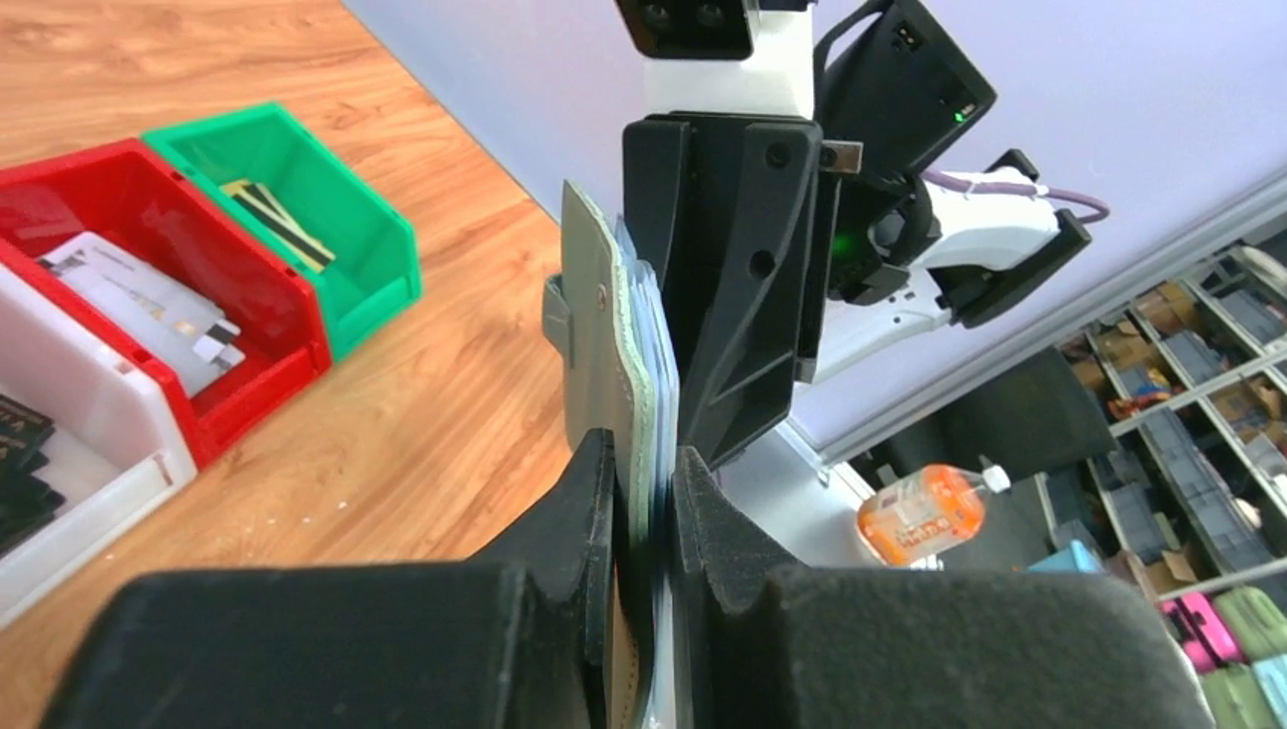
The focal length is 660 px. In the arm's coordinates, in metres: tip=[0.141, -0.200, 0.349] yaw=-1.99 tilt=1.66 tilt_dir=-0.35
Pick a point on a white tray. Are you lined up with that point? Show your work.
White tray: pixel (119, 470)
Spot straight below the gripper: below the picture
Offset right in the picture ≈ -0.124 m
Offset up in the picture ≈ 0.125 m
Picture right, in the arm's axes = (cos(yaw), sin(yaw)) = (cos(-1.99), sin(-1.99)) = (-0.407, -0.913)
Picture up, in the arm's axes = (-sin(yaw), cos(yaw)) = (0.913, -0.407)
Move = offset right * picture right + offset up * picture up = -0.124 * (-0.407, -0.913) + 0.125 * (0.913, -0.407) = (0.165, 0.062) m
New position = tip + move = (0.141, -0.200) + (0.165, 0.062) = (0.306, -0.138) m
Distance to move = sqrt(0.165^2 + 0.062^2) = 0.176 m
Lined up (within 0.02 m)? 0.176 >= 0.02, so no
